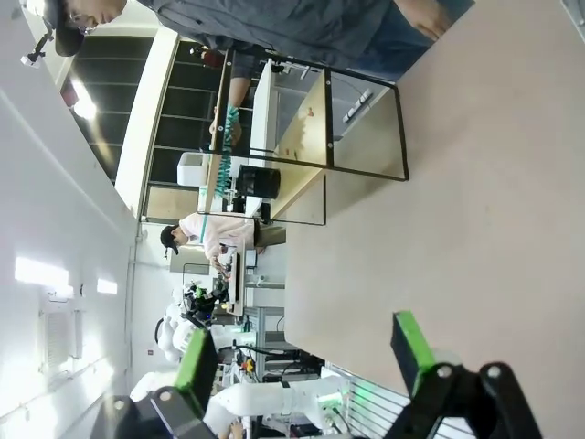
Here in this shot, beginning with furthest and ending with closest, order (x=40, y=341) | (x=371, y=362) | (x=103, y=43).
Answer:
(x=103, y=43)
(x=40, y=341)
(x=371, y=362)

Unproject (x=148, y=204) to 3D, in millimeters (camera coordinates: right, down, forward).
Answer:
(-2743, -417, 5857)

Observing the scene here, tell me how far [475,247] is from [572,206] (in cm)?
16.0

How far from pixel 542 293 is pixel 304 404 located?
35.04 inches

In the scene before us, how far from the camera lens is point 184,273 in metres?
5.79

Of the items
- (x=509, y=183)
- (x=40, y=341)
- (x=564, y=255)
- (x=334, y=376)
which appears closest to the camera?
(x=564, y=255)

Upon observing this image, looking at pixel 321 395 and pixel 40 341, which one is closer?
pixel 321 395

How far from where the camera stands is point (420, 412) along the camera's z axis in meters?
0.08

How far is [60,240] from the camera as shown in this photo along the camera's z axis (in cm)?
267.7

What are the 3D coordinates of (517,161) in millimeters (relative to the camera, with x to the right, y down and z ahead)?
(277, -80, 335)

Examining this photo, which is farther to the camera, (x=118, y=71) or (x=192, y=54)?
(x=192, y=54)

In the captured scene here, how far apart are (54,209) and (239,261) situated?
1.87 meters

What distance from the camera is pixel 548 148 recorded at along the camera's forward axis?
287mm

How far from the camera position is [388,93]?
63.7cm

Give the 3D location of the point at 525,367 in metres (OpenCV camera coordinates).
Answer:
(0.271, 0.164, 0.291)

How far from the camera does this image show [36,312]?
213.3cm

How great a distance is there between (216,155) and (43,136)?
270.9cm

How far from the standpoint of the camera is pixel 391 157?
2.051 ft

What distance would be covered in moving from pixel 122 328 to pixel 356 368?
5.13 meters

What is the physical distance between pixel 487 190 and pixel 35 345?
10.309 feet

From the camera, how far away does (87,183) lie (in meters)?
3.26

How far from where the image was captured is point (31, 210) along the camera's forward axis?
211.8cm

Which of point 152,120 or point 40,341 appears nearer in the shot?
point 40,341
